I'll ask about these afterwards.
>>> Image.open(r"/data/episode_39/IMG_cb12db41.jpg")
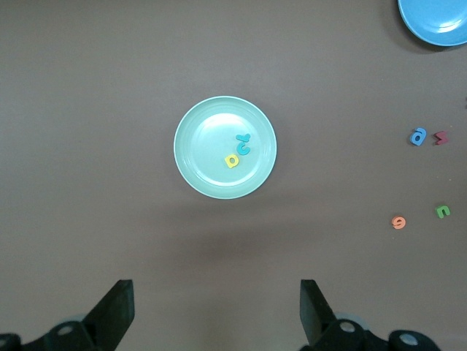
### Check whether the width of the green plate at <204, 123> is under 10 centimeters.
No.

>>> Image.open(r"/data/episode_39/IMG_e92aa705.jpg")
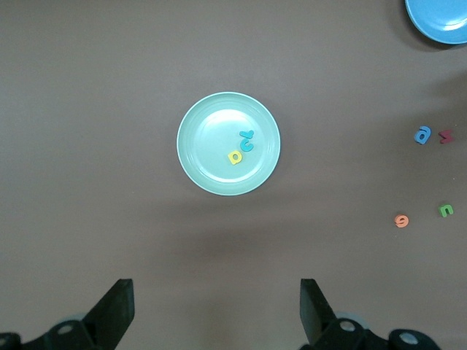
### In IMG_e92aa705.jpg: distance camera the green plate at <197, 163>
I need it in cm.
Around 56 centimeters.

